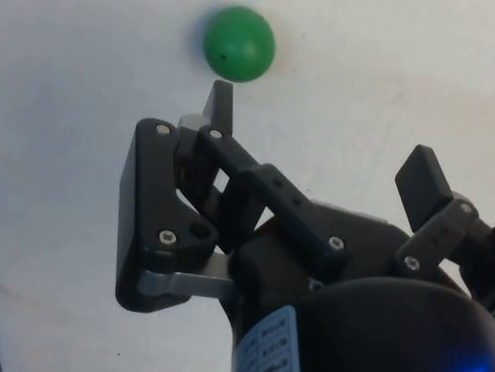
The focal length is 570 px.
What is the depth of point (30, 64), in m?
0.379
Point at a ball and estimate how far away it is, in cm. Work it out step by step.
Location: (240, 43)
Edges: (239, 6), (239, 82)
Size in the image = 82 - 6 = 76 px
Actual size ≈ 4.4 cm
Depth = focal length · actual size / size in the image = 570 · 4.4 / 76 = 33.0 cm
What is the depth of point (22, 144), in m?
0.421
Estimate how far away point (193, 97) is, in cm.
39.7
